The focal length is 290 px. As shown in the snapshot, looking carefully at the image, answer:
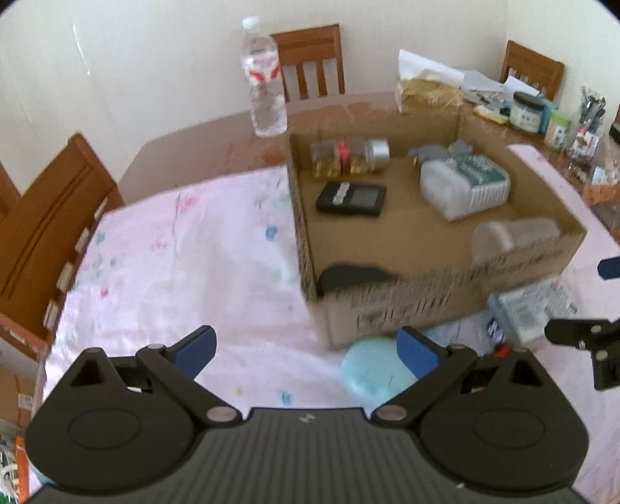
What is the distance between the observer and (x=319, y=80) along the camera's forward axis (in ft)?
3.400

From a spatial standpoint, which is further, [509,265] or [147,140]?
[147,140]

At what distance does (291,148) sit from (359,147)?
7.8cm

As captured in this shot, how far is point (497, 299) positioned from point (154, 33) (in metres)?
1.360

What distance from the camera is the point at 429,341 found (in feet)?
0.359

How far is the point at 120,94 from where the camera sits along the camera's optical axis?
93.1 centimetres

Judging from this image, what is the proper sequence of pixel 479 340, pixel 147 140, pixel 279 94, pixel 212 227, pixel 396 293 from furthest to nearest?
pixel 147 140
pixel 279 94
pixel 212 227
pixel 479 340
pixel 396 293

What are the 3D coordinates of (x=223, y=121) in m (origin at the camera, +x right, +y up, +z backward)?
(-0.183, 0.303, -0.563)

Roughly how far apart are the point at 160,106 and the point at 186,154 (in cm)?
84.8

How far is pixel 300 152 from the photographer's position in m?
0.339

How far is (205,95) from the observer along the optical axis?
1.051 meters

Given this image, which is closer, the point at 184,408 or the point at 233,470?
the point at 233,470

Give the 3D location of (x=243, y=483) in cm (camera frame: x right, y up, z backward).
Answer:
(-1.1, -3.9, -3.8)

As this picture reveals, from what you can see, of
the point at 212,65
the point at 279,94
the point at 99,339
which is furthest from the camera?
the point at 212,65

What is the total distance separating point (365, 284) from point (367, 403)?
9.1 centimetres

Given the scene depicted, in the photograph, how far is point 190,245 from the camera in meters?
0.314

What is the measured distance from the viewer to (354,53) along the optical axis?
1.004 metres

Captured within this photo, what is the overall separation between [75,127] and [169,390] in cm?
157.9

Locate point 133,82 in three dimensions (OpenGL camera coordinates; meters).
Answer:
(-0.755, 0.774, -0.913)

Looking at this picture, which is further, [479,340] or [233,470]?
[479,340]

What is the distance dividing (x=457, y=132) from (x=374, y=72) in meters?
0.996

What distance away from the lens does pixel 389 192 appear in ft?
1.020

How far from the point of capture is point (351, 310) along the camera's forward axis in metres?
0.171
